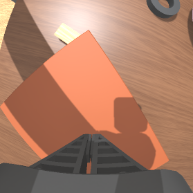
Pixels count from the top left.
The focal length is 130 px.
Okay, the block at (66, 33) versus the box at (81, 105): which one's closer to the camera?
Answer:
the box
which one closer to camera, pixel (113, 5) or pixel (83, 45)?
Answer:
pixel (83, 45)
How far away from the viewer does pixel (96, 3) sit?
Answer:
6.7 inches
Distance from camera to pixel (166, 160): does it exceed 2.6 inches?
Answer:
yes
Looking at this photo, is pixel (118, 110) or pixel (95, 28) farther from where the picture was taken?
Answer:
pixel (95, 28)
